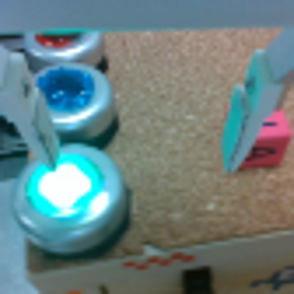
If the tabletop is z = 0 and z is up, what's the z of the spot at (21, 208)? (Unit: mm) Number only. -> 36
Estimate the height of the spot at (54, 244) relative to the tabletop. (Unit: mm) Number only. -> 26
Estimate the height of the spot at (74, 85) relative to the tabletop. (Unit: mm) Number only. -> 42
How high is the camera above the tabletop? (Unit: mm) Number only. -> 224
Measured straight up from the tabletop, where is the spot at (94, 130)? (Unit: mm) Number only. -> 25
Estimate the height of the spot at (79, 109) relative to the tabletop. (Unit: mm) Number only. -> 39
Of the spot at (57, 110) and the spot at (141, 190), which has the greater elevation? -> spot at (57, 110)
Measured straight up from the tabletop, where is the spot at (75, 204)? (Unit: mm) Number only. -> 38
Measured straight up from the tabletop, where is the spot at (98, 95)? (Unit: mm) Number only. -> 39
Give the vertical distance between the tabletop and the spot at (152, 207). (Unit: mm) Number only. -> 0
